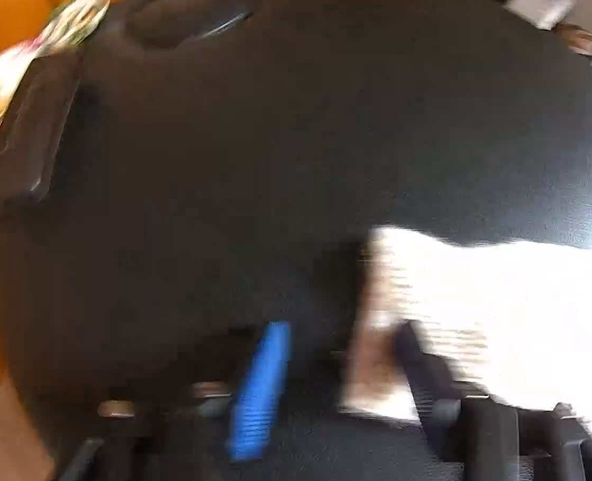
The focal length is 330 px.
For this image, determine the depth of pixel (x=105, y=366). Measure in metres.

That's 0.131 metres.

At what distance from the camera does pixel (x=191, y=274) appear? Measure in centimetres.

Approximately 14.8 centimetres.

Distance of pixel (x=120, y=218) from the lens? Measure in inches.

Roughly 6.3 inches.

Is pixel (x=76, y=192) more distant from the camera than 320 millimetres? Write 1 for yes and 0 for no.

0

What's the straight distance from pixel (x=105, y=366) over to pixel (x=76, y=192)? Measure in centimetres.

Just about 10.7 centimetres.

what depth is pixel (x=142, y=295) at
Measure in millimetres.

Estimated at 144 millimetres.

